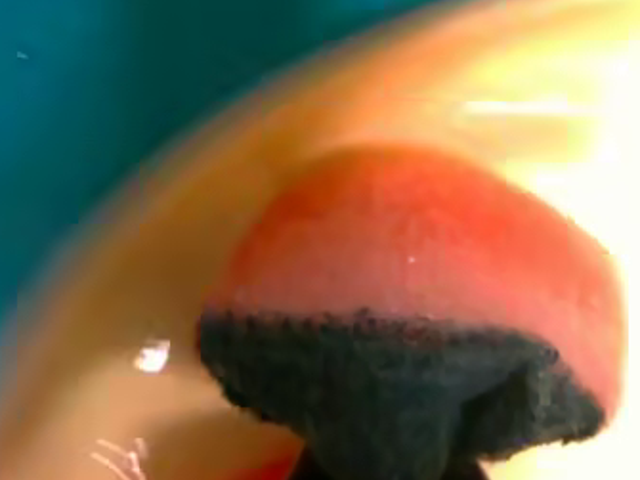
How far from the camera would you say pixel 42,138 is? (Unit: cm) 8.5 cm.
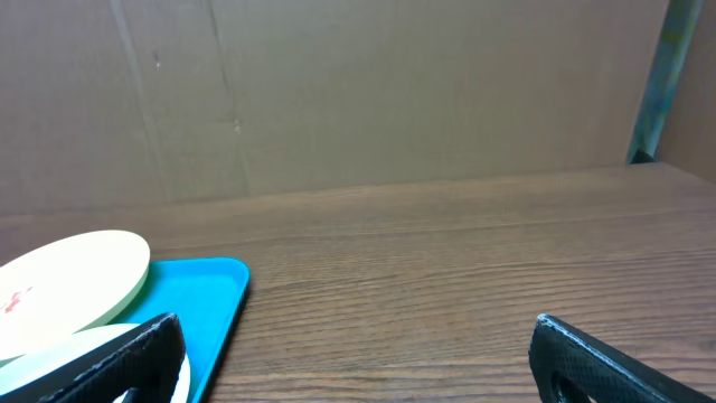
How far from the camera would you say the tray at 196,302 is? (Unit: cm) 38.5 cm.
